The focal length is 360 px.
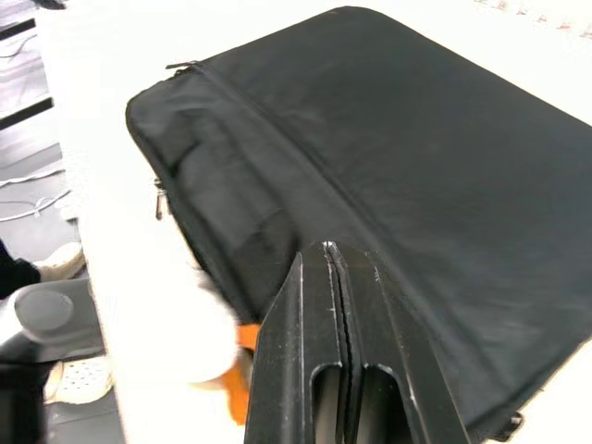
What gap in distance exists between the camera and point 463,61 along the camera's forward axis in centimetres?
36.0

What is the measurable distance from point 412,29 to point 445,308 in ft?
1.073

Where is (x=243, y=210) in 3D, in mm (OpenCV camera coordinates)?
(-37, -7, 268)

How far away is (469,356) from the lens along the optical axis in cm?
19.8

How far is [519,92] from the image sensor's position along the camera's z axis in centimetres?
31.6

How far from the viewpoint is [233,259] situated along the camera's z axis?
243 mm

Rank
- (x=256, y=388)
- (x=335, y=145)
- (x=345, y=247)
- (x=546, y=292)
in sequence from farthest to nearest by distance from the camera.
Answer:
(x=335, y=145)
(x=546, y=292)
(x=345, y=247)
(x=256, y=388)

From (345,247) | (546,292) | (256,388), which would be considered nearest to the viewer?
(256,388)

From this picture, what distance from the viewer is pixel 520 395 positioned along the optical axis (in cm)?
18.6

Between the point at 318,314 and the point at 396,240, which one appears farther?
the point at 396,240

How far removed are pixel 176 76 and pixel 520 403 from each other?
0.408m

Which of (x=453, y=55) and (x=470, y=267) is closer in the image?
(x=470, y=267)

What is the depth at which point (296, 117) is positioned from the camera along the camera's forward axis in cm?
32.6

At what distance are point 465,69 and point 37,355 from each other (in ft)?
1.755

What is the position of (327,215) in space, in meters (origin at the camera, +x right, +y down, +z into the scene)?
(0.024, -0.002, 0.257)

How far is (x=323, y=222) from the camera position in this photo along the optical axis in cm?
25.4

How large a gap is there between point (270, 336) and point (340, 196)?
0.206 m

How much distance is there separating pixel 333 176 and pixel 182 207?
0.386ft

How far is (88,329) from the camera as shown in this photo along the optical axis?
1.268 ft

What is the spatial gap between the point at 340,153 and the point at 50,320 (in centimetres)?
36.0

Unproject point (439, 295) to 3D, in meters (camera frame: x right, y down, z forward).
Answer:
(0.089, 0.046, 0.220)

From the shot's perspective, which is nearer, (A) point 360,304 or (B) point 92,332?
(A) point 360,304

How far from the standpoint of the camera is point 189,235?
0.271m
